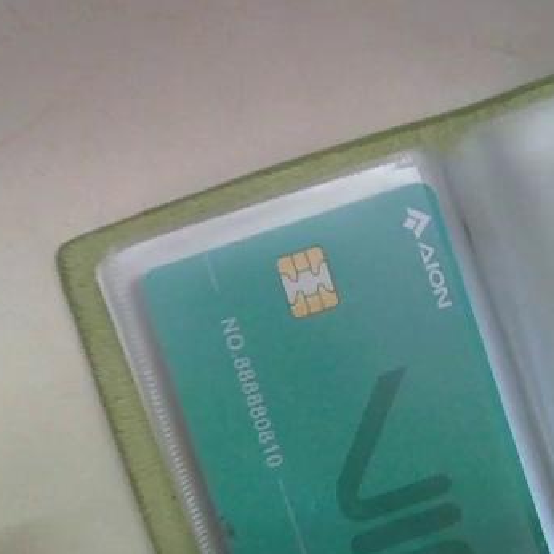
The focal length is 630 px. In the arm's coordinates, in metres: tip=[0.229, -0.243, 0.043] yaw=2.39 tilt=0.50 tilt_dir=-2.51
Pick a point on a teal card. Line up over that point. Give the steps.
Teal card: at (372, 439)
Where the gripper would land: (259, 476)
Error right in the picture ~ 0.021 m
Error up in the picture ~ 0.006 m
Picture right, in the arm's axes = (cos(yaw), sin(yaw)) = (cos(2.39), sin(2.39)) = (-0.731, 0.683)
Picture up, in the arm's axes = (-sin(yaw), cos(yaw)) = (-0.683, -0.731)
Move = error right * picture right + error up * picture up = 0.021 * (-0.731, 0.683) + 0.006 * (-0.683, -0.731) = (-0.019, 0.010) m
Target = tip + move = (0.229, -0.243) + (-0.019, 0.010) = (0.210, -0.233) m
Length of the move = sqrt((-0.019)**2 + 0.010**2) = 0.021 m
Lined up already (within 0.02 m)? 0.021 >= 0.02, so no
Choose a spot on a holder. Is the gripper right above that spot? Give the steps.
Holder: at (87, 295)
Where the gripper would land: (259, 476)
Error right in the picture ~ -0.032 m
Error up in the picture ~ 0.033 m
Picture right, in the arm's axes = (cos(yaw), sin(yaw)) = (cos(2.39), sin(2.39)) = (-0.731, 0.683)
Picture up, in the arm's axes = (-sin(yaw), cos(yaw)) = (-0.683, -0.731)
Move = error right * picture right + error up * picture up = -0.032 * (-0.731, 0.683) + 0.033 * (-0.683, -0.731) = (0.001, -0.046) m
Target = tip + move = (0.229, -0.243) + (0.001, -0.046) = (0.230, -0.289) m
Length of the move = sqrt(0.001**2 + (-0.046)**2) = 0.046 m
Lined up (within 0.02 m)? 0.046 >= 0.02, so no
